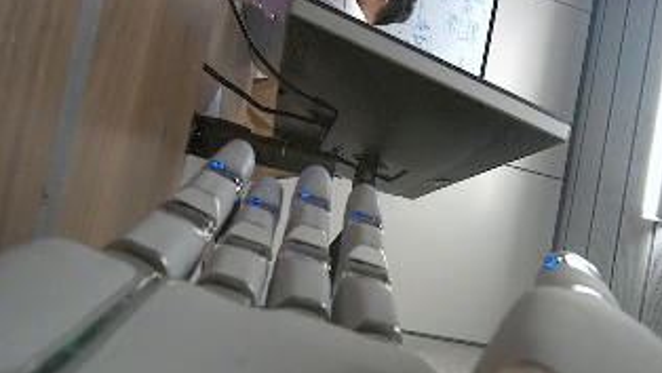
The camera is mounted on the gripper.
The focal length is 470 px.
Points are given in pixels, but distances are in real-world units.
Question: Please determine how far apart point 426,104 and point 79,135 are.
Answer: Straight line: 413 mm.

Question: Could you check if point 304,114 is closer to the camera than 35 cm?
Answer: No

